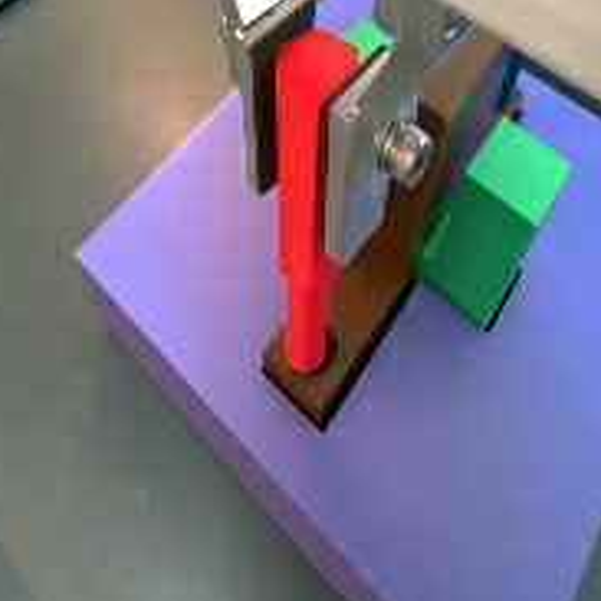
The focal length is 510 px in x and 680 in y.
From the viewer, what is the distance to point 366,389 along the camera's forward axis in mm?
216

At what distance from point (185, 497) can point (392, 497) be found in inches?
4.15

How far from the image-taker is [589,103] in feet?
1.161

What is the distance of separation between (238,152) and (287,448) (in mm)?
123

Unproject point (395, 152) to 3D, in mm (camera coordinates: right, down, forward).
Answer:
(20, -24, 111)

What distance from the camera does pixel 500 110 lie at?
0.890ft

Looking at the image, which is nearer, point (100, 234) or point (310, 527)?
point (310, 527)

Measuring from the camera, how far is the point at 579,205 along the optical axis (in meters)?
0.258

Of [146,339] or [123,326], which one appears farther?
[123,326]

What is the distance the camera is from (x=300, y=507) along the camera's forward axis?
195 mm

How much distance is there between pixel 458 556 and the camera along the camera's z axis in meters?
0.190

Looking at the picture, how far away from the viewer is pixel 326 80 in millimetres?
124

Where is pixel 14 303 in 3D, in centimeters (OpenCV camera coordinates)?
(-16.4, 0.1, 28.7)

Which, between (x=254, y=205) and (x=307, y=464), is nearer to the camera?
(x=307, y=464)

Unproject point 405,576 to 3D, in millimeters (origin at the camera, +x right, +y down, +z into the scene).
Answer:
(38, 75, 186)

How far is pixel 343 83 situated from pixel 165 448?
18.2 cm

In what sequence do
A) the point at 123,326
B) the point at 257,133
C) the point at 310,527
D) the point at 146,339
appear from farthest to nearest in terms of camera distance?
1. the point at 123,326
2. the point at 146,339
3. the point at 310,527
4. the point at 257,133

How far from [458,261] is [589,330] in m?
0.067

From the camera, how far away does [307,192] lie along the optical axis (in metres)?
0.141

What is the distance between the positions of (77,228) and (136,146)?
0.059m

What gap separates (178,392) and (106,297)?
0.048 metres

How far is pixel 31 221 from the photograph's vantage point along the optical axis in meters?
0.310

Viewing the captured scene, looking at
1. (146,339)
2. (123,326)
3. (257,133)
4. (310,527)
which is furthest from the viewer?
(123,326)
